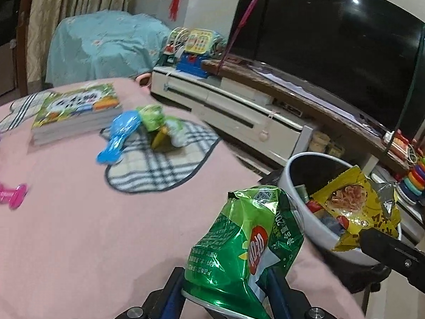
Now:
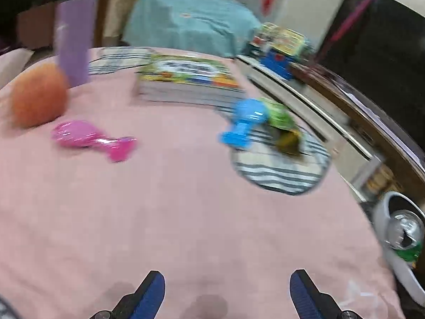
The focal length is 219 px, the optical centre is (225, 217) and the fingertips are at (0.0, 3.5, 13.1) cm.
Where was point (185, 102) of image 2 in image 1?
[72, 135]
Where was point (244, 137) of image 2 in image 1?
[116, 151]
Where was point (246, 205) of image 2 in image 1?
[112, 215]
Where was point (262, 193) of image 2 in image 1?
[129, 199]
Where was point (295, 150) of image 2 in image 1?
[170, 146]
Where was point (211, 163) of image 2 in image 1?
[87, 186]
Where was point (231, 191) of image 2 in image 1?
[100, 206]
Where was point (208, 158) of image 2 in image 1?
[85, 182]
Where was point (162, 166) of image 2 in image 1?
[46, 201]
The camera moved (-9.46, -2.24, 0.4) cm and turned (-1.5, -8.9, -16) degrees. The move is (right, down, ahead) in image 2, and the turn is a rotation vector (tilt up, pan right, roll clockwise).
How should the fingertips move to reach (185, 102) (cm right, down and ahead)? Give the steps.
Match in image 1: (72, 135)
Lens distortion: too large to triangulate
Depth by eye ≈ 29.0 cm
Right of the camera ≈ -5.9 cm
Down from the camera ≈ -16.9 cm
Offset = (right, down, depth) - fingertips = (-5.9, -16.9, 29.0) - (0.0, 3.5, 13.1) = (-5.9, -20.4, 15.9) cm
Would closing now pinch that exact spot? no
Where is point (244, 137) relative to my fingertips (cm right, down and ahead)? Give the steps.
Match in image 1: (116, 151)
Lens distortion: too large to triangulate
Depth by eye ≈ 25.8 cm
Right of the camera ≈ 2.4 cm
Down from the camera ≈ -9.8 cm
Offset = (right, down, depth) - fingertips = (2.4, -9.8, 25.8) - (0.0, 3.5, 13.1) = (2.4, -13.3, 12.7) cm
Would closing now pinch that exact spot? no
